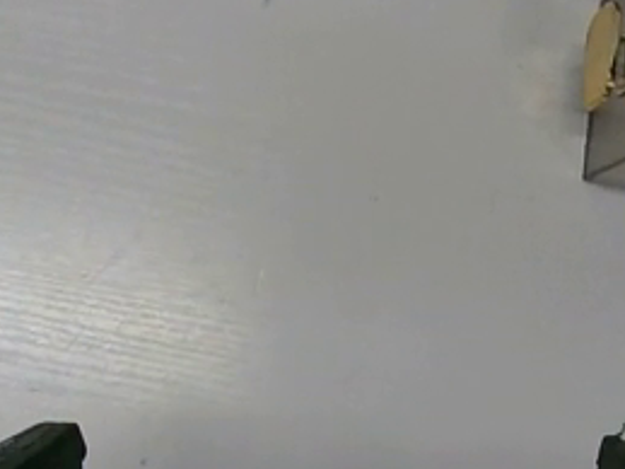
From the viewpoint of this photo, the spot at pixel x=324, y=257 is 366 mm away.
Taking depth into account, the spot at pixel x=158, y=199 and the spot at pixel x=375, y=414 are 115 mm apart.
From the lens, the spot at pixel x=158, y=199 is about 361 mm away.
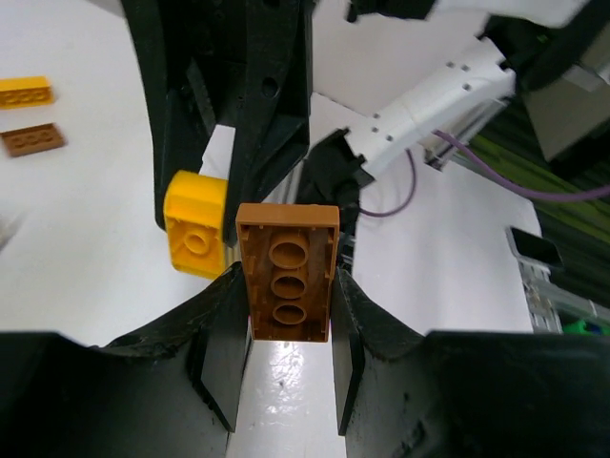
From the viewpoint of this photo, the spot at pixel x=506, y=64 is 404 mm away.
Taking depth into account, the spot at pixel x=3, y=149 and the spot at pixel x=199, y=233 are 422 mm apart.
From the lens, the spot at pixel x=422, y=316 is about 592 mm away.
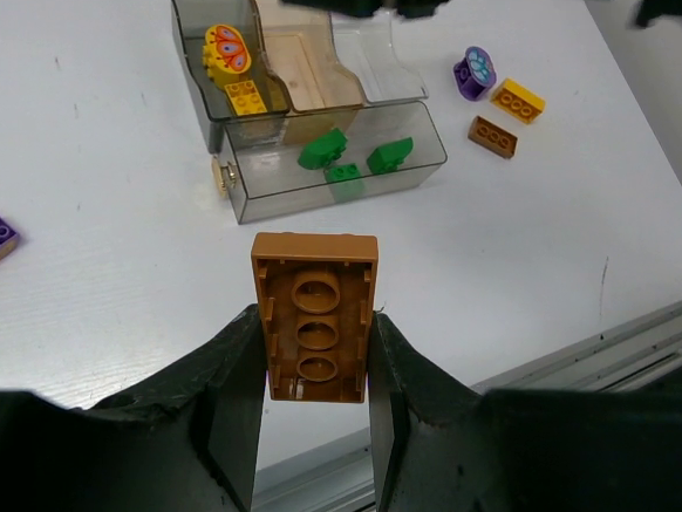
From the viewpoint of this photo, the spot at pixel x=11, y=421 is 35 mm away.
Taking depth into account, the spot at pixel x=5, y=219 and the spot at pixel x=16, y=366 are 128 mm apart.
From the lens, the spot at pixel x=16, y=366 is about 361 mm away.
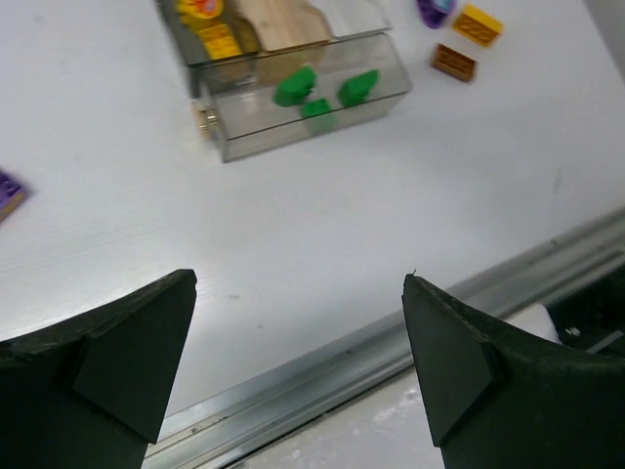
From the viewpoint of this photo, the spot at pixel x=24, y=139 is 374 mm away.
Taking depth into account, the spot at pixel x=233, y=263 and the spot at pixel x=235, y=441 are 176 mm apart.
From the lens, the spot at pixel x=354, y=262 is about 440 mm away.
